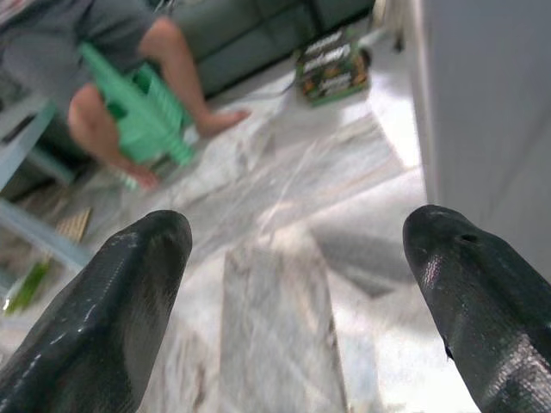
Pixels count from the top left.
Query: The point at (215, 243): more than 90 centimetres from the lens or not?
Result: yes
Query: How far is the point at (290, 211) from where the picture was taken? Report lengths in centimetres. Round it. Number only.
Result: 108
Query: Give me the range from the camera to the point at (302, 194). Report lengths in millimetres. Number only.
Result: 1096
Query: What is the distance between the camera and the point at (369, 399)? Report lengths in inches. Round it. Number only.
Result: 27
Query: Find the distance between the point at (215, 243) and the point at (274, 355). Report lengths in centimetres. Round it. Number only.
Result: 43
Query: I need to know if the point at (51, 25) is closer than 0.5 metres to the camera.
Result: no
